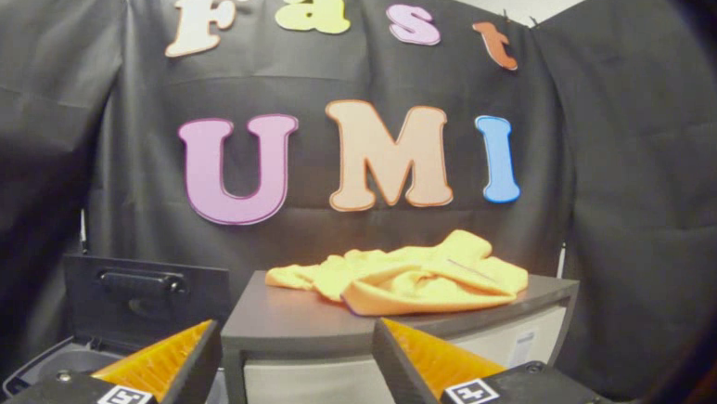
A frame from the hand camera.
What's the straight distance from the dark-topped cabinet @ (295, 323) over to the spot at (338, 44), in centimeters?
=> Estimated: 80.7 centimeters.
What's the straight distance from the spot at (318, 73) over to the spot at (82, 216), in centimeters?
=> Estimated: 74.2 centimeters.
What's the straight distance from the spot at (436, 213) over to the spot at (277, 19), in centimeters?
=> Estimated: 76.2 centimeters.
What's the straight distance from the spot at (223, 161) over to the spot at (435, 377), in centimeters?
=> Estimated: 69.9 centimeters.
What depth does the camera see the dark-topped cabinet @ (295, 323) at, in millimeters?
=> I'd estimate 215 millimeters.
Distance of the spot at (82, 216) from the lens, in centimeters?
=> I'd say 51.5 centimeters.
